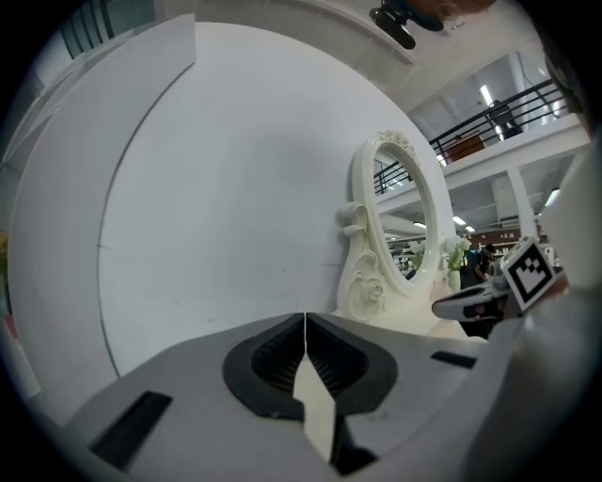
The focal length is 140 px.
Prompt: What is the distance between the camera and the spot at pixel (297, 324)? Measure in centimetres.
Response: About 9.3 centimetres

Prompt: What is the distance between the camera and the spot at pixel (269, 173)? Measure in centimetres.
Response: About 34.7 centimetres

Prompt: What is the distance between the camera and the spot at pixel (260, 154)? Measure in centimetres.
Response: About 34.3 centimetres

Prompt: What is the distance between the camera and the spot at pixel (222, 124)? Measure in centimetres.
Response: About 31.1 centimetres

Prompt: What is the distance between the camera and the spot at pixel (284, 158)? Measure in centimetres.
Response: About 36.6 centimetres

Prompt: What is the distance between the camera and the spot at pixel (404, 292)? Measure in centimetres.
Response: About 38.8 centimetres

